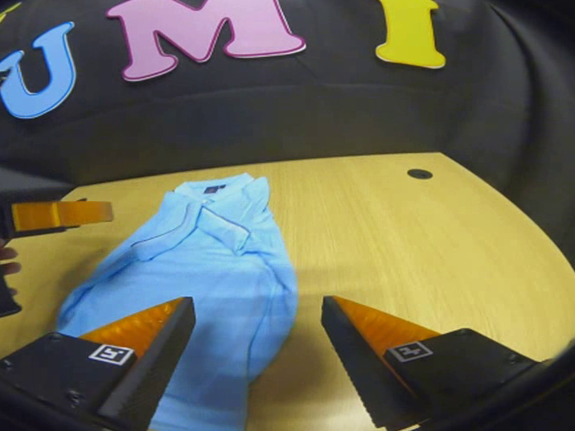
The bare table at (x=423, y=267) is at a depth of 27 cm.
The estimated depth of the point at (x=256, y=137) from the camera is 55 cm.
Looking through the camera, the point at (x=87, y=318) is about 20 cm away.
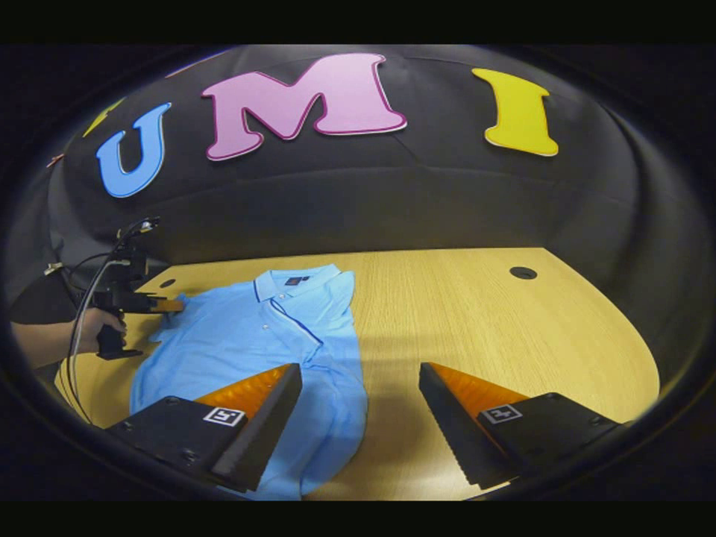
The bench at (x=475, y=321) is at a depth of 27 cm.
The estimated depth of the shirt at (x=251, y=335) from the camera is 28 cm.
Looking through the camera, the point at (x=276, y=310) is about 32 cm away.
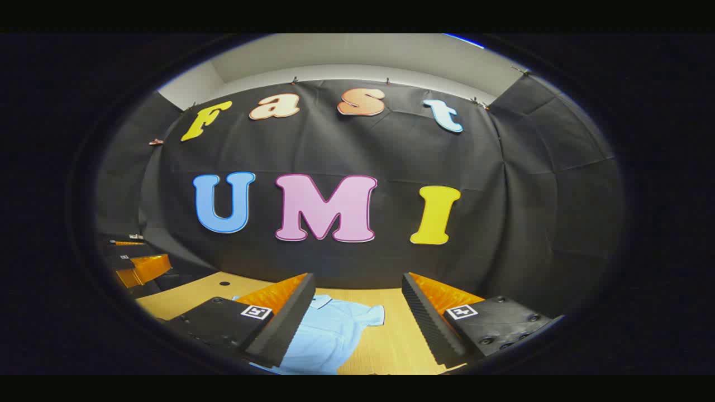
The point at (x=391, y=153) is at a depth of 55 cm.
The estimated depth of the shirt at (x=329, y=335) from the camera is 35 cm.
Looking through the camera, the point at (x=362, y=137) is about 53 cm away.
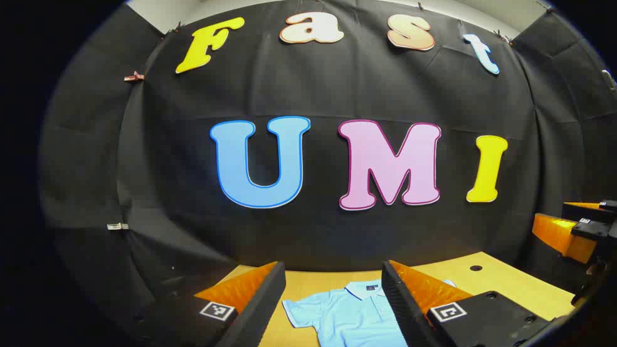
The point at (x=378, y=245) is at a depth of 64 cm.
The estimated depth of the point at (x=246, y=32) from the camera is 60 cm.
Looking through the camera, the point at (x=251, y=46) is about 60 cm away.
